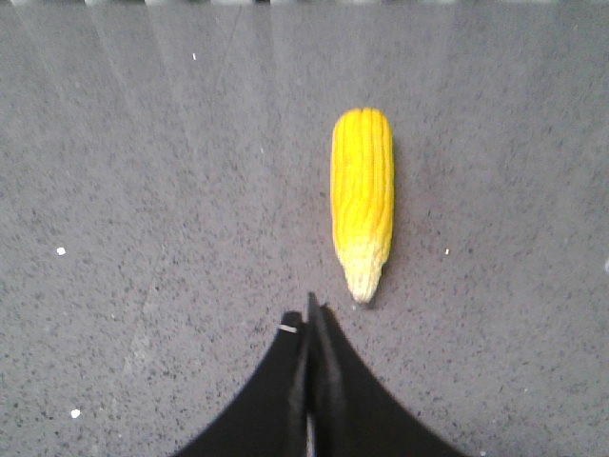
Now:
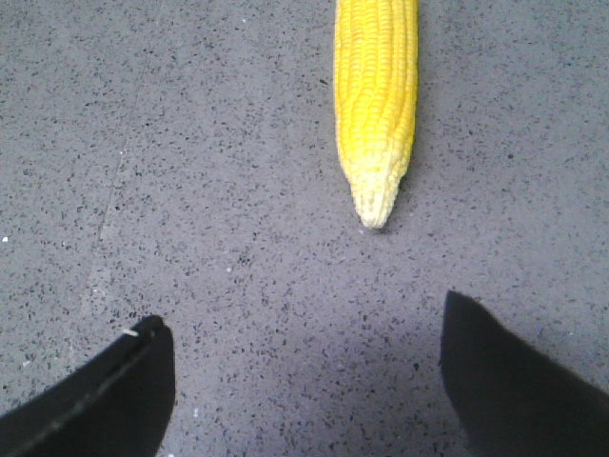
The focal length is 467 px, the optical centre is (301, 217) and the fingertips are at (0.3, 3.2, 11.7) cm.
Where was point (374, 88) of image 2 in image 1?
[360, 198]
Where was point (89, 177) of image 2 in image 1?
[136, 265]
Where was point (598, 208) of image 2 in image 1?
[542, 291]
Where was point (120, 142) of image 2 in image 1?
[162, 238]
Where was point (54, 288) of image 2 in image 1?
[103, 352]
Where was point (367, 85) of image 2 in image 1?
[355, 195]
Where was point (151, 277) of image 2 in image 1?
[183, 343]
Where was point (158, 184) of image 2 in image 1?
[191, 270]
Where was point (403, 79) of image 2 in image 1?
[383, 191]
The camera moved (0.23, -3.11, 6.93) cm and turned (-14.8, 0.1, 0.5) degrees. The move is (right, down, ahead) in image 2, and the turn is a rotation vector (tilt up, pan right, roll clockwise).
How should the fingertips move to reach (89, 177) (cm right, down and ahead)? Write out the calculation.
Match in image 1: (136, 265)
Lens distortion: small
Corrected for the turn = (136, 265) rotated by (14.8, -0.1, -0.5) degrees = (134, 145)
Disparity in x = 134 - 89 = 45 px
Pixels from centre = 134 - 301 = -167 px
Depth = (focal length * move right - pixels from centre * move ahead) / disparity = (467 * 0.23 - (-167) * 6.93) / 45 = (107.41 - (-1157.31)) / 45 = 1264.72 / 45 = 28.1 cm
Right of the camera ≈ -12.6 cm
Down from the camera ≈ -2.4 cm
Offset = (right, down, depth) - fingertips = (-12.6, -2.4, 28.1) - (0.3, 3.2, 11.7) = (-12.9, -5.6, 16.4) cm
Between the fingers? no
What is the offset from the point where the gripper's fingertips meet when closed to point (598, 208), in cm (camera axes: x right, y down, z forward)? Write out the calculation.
Match in image 1: (542, 291)
Lens distortion: small
Corrected for the turn = (542, 291) rotated by (14.8, -0.1, -0.5) degrees = (539, 167)
Disparity in x = 539 - 598 = -59 px
Pixels from centre = 539 - 301 = 238 px
Depth = (focal length * move right - pixels from centre * move ahead) / disparity = (467 * 0.23 - 238 * 6.93) / (-59) = (107.41 - 1649.34) / (-59) = -1541.93 / (-59) = 26.1 cm
Right of the camera ≈ 16.4 cm
Down from the camera ≈ -0.5 cm
Offset = (right, down, depth) - fingertips = (16.4, -0.5, 26.1) - (0.3, 3.2, 11.7) = (16.1, -3.7, 14.4) cm
Between the fingers? no
